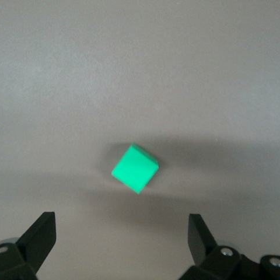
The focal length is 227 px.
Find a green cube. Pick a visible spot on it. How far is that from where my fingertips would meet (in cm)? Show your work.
Where the fingertips would meet: at (122, 227), depth: about 16.4 cm
Green cube: at (135, 168), depth: about 22.8 cm
Ahead = object depth - fingertip depth = 22.8 - 16.4 = 6.4 cm
Right of the fingertips: about 0.9 cm
Down from the fingertips: about -3.6 cm
Distance = sqrt(ahead^2 + right^2 + down^2) = sqrt(6.4^2 + 0.9^2 + (-3.6)^2) = 7.4 cm
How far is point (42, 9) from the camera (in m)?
0.24
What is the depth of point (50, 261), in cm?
27.8
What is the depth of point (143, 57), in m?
0.25
